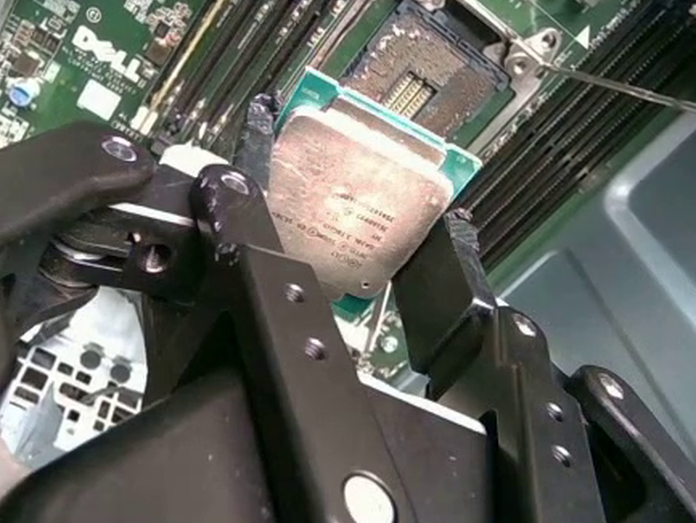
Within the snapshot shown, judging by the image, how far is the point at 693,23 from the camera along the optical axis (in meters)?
0.228

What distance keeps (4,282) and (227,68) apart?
0.162 m

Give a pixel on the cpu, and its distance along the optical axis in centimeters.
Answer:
(362, 208), 14.0 centimeters

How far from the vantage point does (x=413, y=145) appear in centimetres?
14.1

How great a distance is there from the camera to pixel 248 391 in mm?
79

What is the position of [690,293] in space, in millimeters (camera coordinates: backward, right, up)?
(-217, 113, -10)

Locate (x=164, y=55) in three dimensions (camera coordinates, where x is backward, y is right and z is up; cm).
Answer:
(-22.4, -6.7, 7.5)

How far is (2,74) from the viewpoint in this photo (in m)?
0.225

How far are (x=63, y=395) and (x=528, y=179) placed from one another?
9.37 inches

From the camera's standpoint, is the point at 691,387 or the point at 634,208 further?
the point at 634,208

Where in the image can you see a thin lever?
[627,90]

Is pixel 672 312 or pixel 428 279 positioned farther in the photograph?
pixel 672 312

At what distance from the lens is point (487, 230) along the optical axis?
0.906 feet

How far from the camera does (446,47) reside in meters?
0.228

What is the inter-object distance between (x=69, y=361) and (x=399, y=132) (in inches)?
9.58

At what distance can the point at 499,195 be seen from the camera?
0.267m

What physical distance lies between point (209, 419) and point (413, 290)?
0.263 feet

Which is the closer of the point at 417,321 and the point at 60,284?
the point at 60,284

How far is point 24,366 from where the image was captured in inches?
11.66
